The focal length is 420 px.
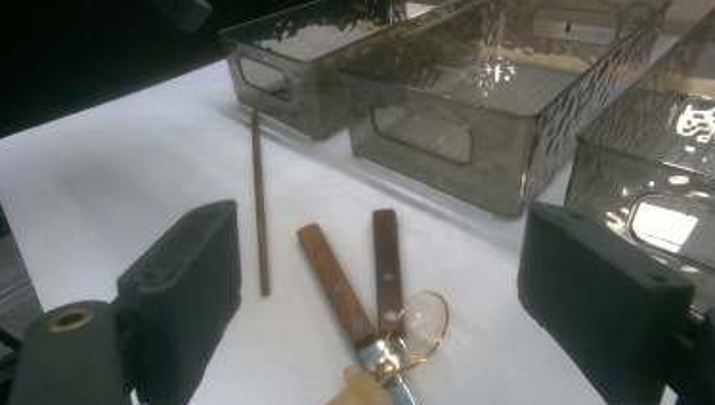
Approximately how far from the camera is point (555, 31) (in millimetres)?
440

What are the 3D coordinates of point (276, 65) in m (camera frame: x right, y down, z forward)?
(-0.072, -0.121, 0.362)

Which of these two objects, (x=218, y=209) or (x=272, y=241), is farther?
(x=272, y=241)

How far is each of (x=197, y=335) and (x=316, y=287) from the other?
0.571 ft

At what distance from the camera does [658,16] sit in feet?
1.14

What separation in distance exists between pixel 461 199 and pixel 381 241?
0.07 meters

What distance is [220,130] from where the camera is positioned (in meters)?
0.42

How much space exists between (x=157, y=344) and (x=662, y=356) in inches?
3.24

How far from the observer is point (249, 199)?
0.32 metres

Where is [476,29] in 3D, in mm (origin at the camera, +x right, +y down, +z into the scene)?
(127, -185, 445)

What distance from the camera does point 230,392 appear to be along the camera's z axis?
0.20 meters

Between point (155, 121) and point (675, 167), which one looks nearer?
point (675, 167)

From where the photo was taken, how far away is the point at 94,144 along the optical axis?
1.375 feet

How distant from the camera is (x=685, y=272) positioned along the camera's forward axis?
202mm

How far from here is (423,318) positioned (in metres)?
0.23

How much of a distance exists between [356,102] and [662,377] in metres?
0.27

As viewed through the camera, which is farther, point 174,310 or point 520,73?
point 520,73
